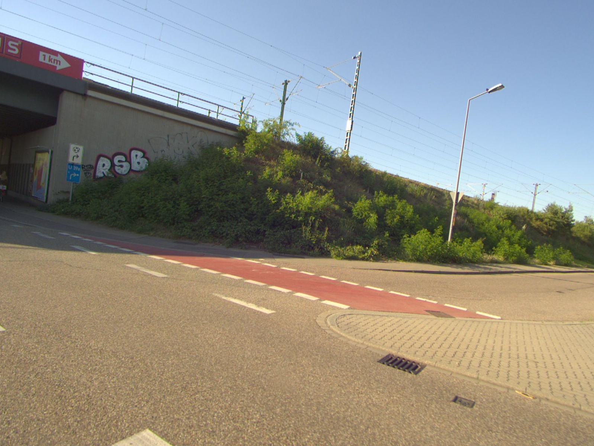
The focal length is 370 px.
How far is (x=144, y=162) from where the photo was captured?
22.0 m

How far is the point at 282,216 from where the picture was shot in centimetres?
1677

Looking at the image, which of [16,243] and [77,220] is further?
[77,220]

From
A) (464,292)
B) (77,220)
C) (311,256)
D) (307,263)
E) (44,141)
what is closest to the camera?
(464,292)

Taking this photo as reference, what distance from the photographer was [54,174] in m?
19.6

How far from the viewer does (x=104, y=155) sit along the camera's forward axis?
20.8 m

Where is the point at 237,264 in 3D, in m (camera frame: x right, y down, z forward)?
(-1.74, 1.18, 10.84)

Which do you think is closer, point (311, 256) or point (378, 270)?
point (378, 270)

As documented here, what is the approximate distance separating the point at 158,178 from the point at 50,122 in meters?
9.41

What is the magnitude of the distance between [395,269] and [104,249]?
9.86m

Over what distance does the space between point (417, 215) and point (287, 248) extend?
1091 centimetres

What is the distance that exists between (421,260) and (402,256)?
102 centimetres

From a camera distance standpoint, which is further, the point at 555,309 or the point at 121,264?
the point at 555,309

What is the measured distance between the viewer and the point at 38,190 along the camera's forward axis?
2149 centimetres

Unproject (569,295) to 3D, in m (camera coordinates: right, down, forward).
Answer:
(10.33, 2.64, 13.41)

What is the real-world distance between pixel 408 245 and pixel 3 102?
71.1 feet

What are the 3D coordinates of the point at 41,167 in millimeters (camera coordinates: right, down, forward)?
(-14473, -3009, 21448)

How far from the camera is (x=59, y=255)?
28.4ft

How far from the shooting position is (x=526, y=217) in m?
45.9

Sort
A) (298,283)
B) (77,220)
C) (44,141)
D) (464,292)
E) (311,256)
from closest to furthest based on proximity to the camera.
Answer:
1. (298,283)
2. (464,292)
3. (311,256)
4. (77,220)
5. (44,141)

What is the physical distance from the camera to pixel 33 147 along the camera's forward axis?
79.5ft

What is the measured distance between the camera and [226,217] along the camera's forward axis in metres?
16.5

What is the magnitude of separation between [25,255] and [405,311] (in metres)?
8.29
